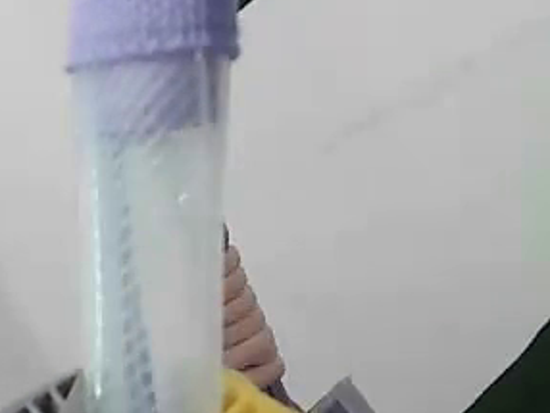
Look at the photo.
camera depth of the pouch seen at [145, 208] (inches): 5.4
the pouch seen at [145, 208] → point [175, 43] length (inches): 1.0
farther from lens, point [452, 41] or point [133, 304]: point [452, 41]
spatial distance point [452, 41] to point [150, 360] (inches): 25.3
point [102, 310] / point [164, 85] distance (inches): 1.5
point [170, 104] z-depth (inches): 5.4
